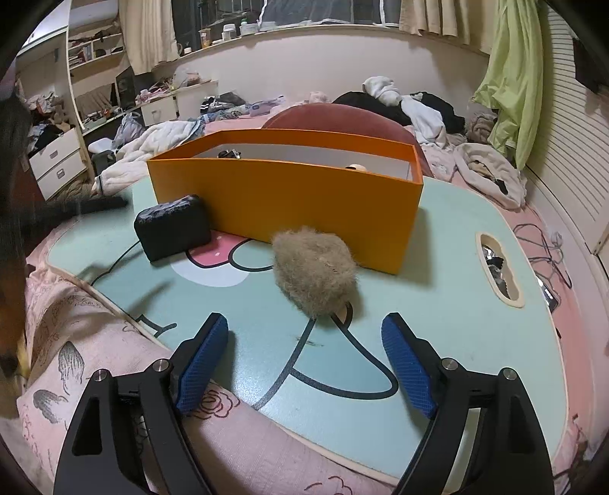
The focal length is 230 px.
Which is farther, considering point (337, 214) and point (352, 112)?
point (352, 112)

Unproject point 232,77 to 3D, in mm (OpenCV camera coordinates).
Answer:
(-494, -1236, 1215)

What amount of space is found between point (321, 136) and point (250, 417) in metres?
0.256

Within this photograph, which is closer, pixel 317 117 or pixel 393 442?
pixel 393 442

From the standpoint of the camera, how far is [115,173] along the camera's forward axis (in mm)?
687

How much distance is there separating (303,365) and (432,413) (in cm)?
6.8

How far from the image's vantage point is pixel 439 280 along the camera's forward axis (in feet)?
0.489

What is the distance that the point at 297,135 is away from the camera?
24.3 centimetres

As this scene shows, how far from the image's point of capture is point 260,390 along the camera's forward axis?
97mm

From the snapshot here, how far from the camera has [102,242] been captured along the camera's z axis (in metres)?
0.192

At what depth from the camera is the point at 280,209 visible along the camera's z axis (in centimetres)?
15.3

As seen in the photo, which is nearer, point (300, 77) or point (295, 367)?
point (295, 367)

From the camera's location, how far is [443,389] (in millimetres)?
58

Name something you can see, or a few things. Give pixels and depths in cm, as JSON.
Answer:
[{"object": "furry tan ball", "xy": [316, 272], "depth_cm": 11.5}, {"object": "black pouch", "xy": [173, 226], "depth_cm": 15.9}, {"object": "orange box", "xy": [289, 198], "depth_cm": 14.4}]

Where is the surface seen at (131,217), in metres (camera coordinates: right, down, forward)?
(-0.213, -0.049, 0.230)

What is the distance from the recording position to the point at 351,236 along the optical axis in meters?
0.146

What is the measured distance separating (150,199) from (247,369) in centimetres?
27.4

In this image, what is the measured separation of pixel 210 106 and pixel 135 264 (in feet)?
5.097
